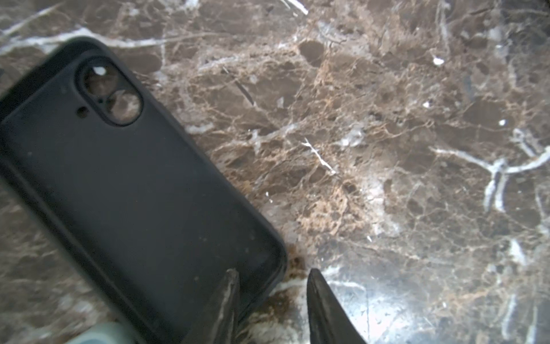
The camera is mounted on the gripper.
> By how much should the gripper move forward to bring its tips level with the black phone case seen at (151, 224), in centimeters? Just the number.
1.5
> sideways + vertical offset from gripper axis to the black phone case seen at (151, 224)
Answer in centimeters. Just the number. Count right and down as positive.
[-5.9, -2.3]
